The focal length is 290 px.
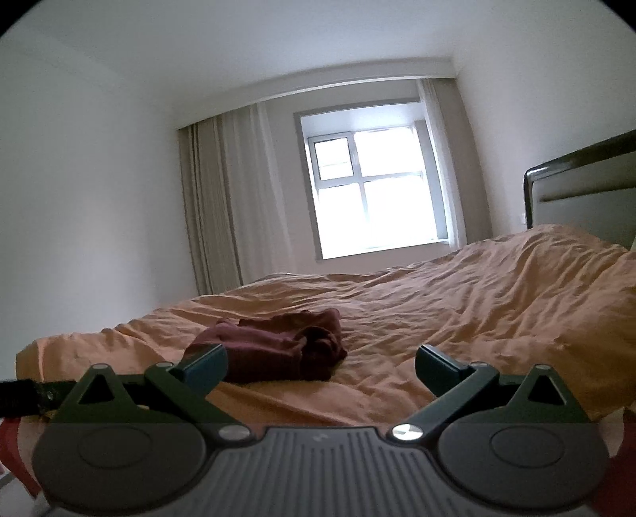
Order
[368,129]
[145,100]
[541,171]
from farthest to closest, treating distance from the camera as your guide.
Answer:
[368,129]
[145,100]
[541,171]

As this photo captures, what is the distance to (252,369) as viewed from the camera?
35.8cm

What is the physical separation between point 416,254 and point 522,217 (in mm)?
1173

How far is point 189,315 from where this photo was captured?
2.491ft

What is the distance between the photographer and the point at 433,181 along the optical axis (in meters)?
3.29

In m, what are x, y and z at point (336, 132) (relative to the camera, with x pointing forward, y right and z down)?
(3.533, 0.183, -1.832)

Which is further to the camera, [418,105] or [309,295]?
[418,105]

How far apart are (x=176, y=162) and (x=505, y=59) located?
3326mm

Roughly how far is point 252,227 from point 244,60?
1.73 m

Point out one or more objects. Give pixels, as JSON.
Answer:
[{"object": "headboard", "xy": [580, 191]}]

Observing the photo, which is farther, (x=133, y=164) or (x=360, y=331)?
(x=133, y=164)

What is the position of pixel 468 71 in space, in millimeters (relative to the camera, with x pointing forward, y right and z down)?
(2135, 1450, -1999)

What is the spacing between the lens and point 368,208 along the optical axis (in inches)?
141.97

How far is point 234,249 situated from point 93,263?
1.58 metres

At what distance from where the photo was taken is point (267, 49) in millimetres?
2107

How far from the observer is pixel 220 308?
0.86 meters

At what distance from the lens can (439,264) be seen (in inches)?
39.49

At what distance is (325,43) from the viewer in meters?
2.13
